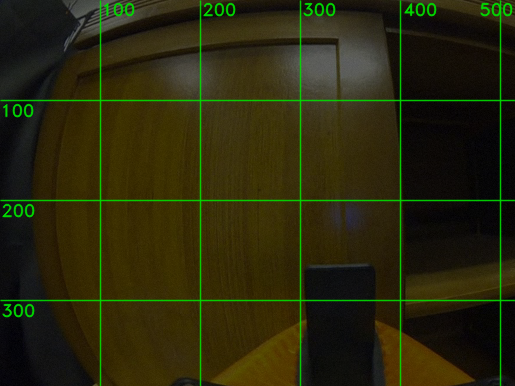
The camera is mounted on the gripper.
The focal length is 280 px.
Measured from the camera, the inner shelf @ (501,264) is 6.8 in away.
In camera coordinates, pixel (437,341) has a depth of 16.4 in.
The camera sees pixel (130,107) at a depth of 6.8 in.
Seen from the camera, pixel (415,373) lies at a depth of 2.7 in.
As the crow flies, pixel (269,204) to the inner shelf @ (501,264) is 8.8 in.
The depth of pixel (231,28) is 6.4 in.
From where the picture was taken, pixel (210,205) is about 6.3 in away.
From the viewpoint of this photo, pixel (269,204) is 6.0 in away.
